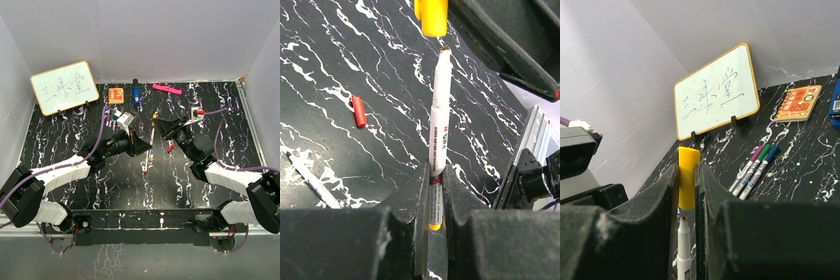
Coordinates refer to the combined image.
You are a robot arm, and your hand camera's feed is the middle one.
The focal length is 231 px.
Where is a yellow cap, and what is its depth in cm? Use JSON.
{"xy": [431, 16], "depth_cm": 9.4}
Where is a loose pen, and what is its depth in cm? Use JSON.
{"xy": [311, 182], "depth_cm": 25.0}
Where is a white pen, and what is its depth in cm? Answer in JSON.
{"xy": [439, 116], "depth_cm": 12.0}
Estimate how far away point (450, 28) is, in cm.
54.9
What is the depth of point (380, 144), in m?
0.325
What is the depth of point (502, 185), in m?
0.456
